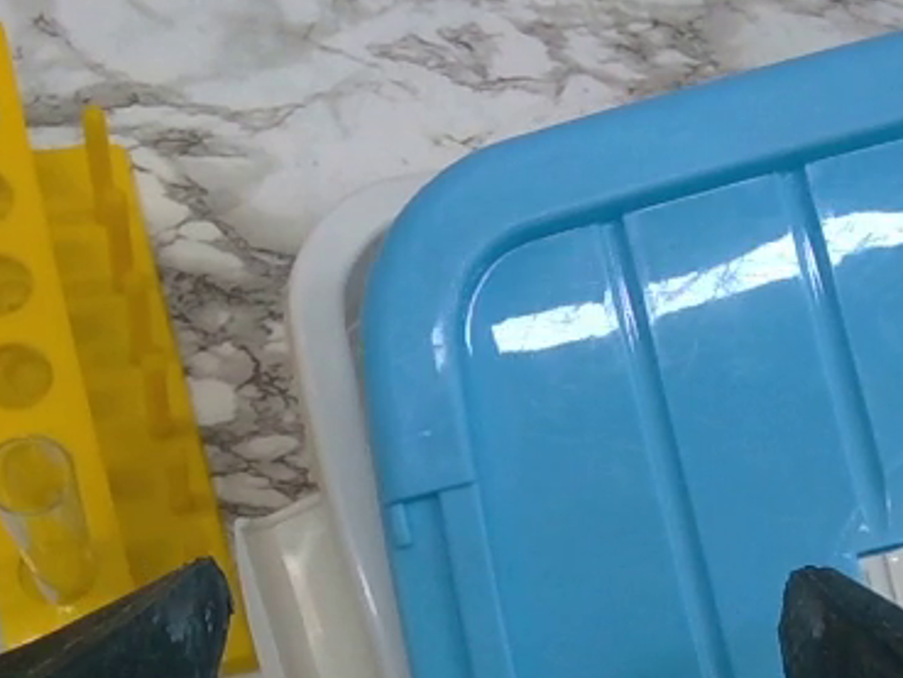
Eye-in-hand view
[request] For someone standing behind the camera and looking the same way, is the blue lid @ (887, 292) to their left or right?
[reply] Right.
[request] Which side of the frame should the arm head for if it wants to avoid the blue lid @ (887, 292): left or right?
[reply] Left.
